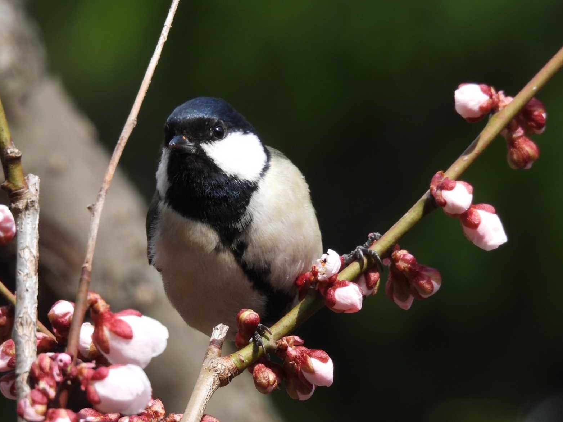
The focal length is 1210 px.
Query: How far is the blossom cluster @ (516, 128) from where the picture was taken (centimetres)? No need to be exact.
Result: 31 cm.
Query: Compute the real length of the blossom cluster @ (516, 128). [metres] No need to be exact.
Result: 0.03 m.
